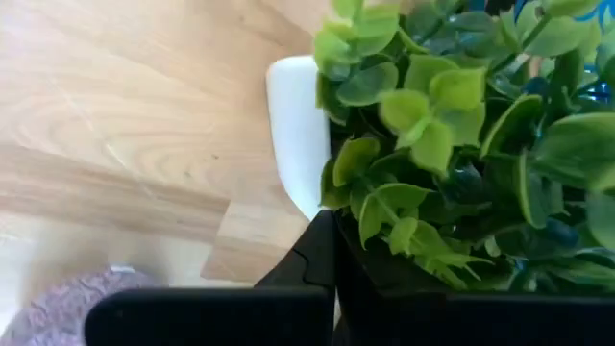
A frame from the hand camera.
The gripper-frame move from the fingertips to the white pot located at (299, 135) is 1.4 centimeters to the left, 1.7 centimeters up and 5.6 centimeters forward.
